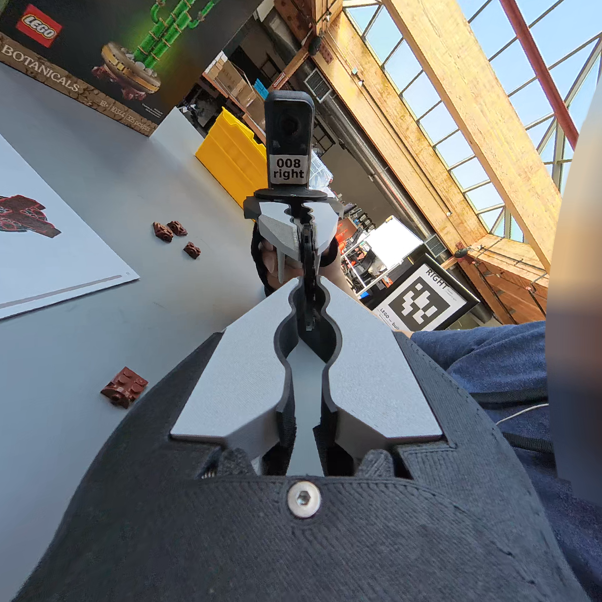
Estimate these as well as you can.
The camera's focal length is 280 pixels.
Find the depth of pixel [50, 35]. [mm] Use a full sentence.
The camera is separated from pixel [50, 35] by 271 millimetres.
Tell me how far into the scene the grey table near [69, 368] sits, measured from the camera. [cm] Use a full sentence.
The camera is separated from the grey table near [69, 368] by 14.5 centimetres.
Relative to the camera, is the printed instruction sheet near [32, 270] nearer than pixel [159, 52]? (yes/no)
yes
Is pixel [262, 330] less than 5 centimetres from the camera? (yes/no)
no
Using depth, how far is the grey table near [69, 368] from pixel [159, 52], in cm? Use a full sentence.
distance from the grey table near [69, 368] to pixel [159, 52] is roughly 38.0 centimetres
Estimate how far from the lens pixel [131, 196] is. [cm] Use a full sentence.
The z-distance from the camera to pixel [131, 196] is 29.1 centimetres.
